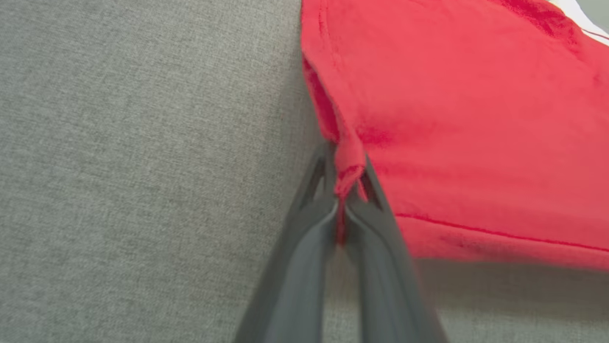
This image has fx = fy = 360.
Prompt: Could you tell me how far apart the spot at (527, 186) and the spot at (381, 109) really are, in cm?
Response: around 10.2 cm

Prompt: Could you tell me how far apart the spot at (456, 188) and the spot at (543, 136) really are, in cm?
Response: around 10.6 cm

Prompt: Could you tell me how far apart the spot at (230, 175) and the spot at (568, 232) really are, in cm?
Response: around 18.7 cm

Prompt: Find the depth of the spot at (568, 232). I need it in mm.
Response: around 195 mm

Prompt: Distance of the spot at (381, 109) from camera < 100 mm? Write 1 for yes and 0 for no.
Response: 0

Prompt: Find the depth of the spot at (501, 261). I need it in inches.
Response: around 7.3 in

